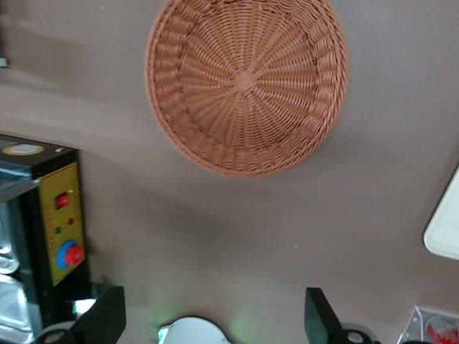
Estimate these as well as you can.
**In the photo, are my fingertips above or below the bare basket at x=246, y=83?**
below

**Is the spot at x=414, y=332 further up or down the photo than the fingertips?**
down

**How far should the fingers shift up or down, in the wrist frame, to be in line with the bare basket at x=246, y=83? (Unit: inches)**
up: 6.7 in

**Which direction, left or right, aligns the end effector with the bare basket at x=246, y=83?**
right

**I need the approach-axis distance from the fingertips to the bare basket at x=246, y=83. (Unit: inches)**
approx. 13.7 in

